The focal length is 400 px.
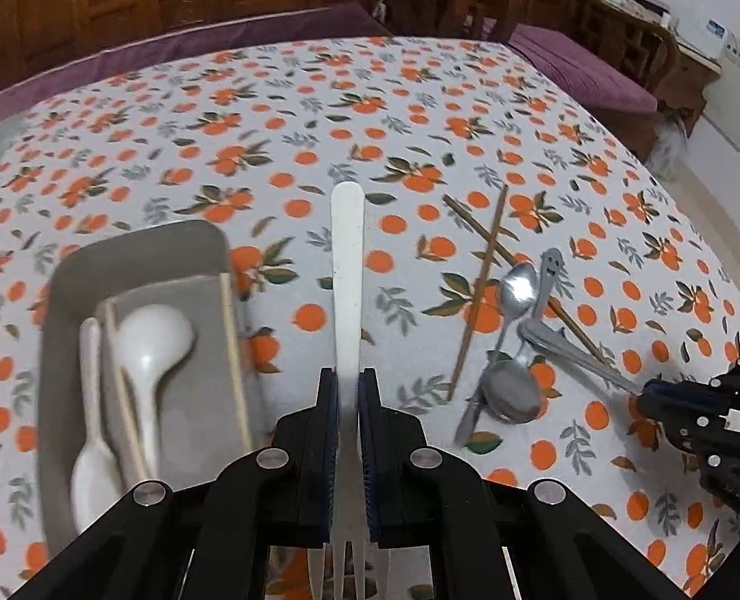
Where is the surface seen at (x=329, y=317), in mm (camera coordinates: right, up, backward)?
(-26, -11, -261)

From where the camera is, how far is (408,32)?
810mm

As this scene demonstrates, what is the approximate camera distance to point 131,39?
0.833 meters

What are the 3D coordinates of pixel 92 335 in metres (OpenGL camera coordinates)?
(-0.185, -0.026, -0.220)

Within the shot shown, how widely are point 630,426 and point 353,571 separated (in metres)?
0.208

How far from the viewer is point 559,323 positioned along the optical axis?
274 mm

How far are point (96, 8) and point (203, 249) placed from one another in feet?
3.865

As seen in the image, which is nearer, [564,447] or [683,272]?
[564,447]

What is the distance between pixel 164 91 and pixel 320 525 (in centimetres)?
54.3

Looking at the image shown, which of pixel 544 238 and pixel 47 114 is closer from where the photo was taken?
pixel 544 238

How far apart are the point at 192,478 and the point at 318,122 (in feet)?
1.156

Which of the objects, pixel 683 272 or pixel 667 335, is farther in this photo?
pixel 683 272

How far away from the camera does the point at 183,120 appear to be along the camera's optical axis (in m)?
0.381

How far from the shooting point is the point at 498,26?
670mm

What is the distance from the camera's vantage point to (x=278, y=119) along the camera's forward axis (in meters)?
0.389

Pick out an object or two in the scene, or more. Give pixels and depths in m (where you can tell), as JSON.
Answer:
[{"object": "grey tray", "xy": [71, 295], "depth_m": 0.210}, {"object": "white plastic fork", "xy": [347, 257]}]

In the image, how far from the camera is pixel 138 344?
20.9 cm

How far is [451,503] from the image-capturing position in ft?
0.229
